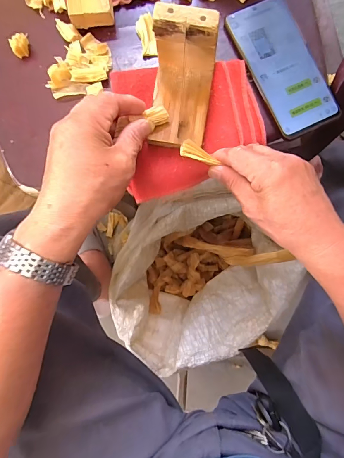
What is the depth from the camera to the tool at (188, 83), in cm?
30.6
